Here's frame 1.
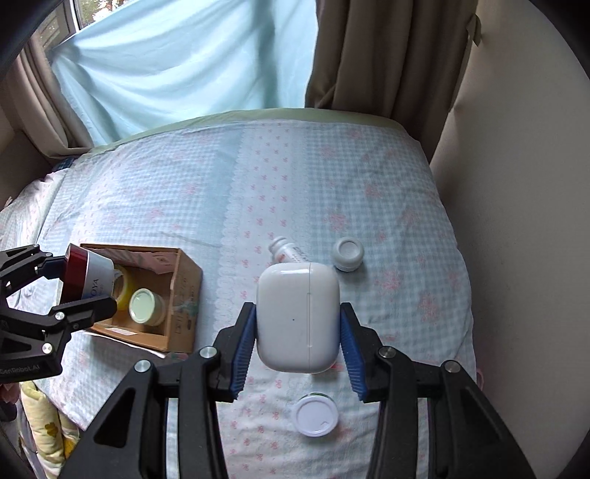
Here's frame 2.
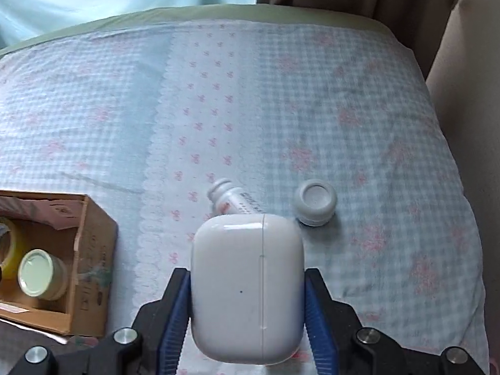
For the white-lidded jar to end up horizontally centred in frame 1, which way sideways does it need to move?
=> Right.
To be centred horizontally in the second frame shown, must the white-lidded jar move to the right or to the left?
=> Right.
